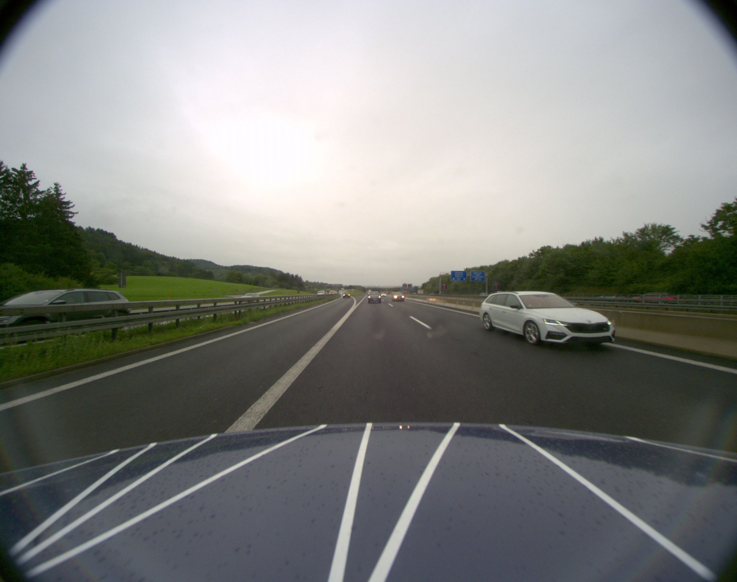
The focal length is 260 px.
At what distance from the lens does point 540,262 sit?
71.8 metres

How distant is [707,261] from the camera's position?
3382 cm

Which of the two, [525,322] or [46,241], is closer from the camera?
[525,322]

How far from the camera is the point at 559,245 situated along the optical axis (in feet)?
217

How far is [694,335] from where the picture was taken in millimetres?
5918

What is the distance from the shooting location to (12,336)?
5295mm

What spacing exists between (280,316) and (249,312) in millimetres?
2199

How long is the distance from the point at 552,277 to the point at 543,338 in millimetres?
62829

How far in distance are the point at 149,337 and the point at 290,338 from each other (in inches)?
185

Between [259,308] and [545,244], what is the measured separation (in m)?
82.2

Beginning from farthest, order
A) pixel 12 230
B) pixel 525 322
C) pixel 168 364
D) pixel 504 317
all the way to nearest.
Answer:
pixel 12 230 > pixel 504 317 > pixel 525 322 > pixel 168 364

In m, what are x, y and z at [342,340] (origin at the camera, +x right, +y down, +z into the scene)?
(-0.96, 1.63, 9.02)

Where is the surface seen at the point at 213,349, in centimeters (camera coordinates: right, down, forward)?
(-480, 171, 795)

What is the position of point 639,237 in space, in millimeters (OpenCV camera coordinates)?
(49023, -10307, 47110)

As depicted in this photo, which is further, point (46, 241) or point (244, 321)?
point (46, 241)

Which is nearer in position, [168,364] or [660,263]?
[168,364]

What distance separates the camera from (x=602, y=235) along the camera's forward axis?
186 feet

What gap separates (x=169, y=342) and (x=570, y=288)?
234ft

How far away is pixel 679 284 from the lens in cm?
3686

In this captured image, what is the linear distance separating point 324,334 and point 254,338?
258 cm

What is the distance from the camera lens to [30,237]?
121ft

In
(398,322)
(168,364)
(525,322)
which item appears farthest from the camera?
(398,322)

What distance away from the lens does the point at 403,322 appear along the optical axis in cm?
1359
